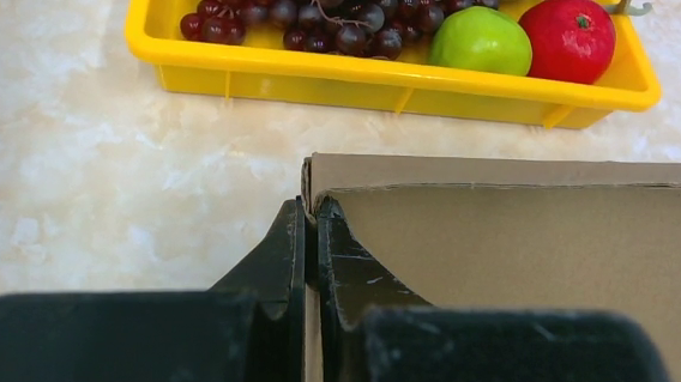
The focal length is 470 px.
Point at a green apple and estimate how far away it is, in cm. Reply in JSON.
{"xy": [477, 40], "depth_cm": 32.2}
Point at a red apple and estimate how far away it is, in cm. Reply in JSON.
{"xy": [571, 30], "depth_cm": 33.7}
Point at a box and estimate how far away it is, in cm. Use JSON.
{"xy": [477, 234], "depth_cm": 17.5}
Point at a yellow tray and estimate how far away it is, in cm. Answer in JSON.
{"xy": [255, 70], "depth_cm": 28.7}
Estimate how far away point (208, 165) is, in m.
0.312
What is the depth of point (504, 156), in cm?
36.1
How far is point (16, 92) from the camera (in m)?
0.311
